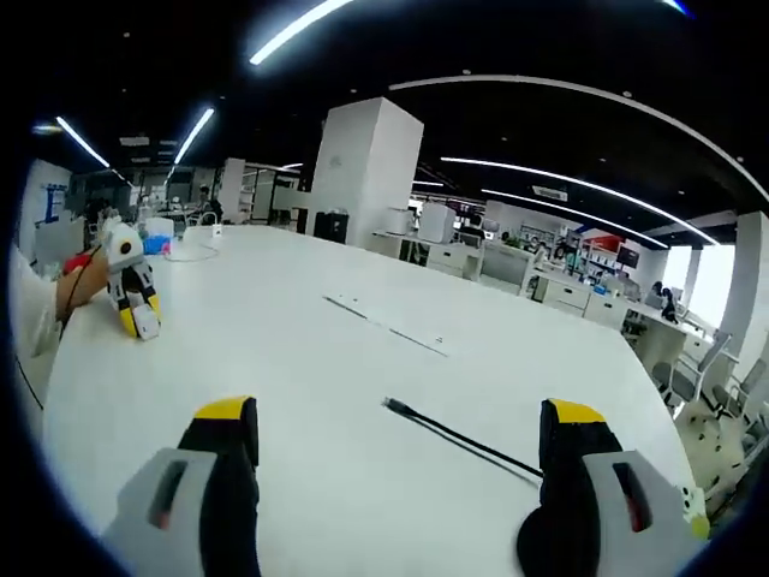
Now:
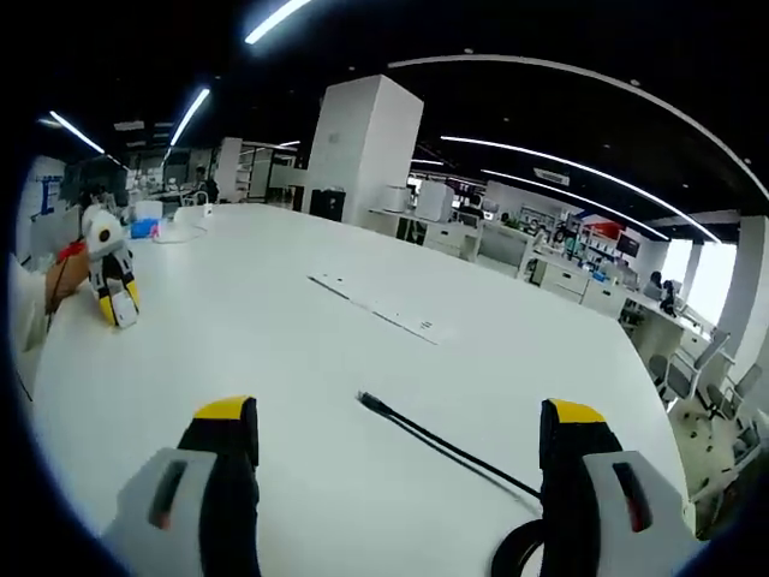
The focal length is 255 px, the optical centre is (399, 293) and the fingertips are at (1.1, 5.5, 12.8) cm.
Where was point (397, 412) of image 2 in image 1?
[421, 414]
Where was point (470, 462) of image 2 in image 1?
[489, 454]
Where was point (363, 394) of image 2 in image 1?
[390, 400]
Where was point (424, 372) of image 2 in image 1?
[440, 380]
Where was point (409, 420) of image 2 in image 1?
[432, 420]
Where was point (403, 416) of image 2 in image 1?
[427, 417]
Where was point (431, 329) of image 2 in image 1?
[443, 344]
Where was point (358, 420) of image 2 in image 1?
[380, 422]
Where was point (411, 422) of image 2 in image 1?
[434, 422]
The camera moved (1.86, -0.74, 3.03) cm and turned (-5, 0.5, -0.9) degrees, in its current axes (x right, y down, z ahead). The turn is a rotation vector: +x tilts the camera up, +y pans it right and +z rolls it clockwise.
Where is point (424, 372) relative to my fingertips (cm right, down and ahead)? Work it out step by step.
Match in image 1: (440, 380)
Lens distortion: too large to triangulate
Estimated depth ~ 28.6 cm
Right of the camera ~ 2.9 cm
Down from the camera ~ 9.2 cm
From the fingertips = (right, down, depth) - fingertips = (2.9, 9.2, 28.6) - (1.1, 5.5, 12.8) = (1.8, 3.7, 15.8) cm
Is that point where the fingertips would close? no
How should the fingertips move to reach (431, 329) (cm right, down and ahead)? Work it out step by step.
Match in image 1: (443, 344)
Lens distortion: small
Without the rotation = (443, 344) rotated by (5, -0.5, 0.9) degrees = (440, 322)
Parallax in x = 440 - 431 = 9 px, too small to triangulate
Estimated depth ~ 38.4 cm
Right of the camera ~ 5.0 cm
Down from the camera ~ 5.6 cm
From the fingertips = (right, down, depth) - fingertips = (5.0, 5.6, 38.4) - (1.1, 5.5, 12.8) = (3.9, 0.1, 25.6) cm
Is that point where the fingertips would close? no
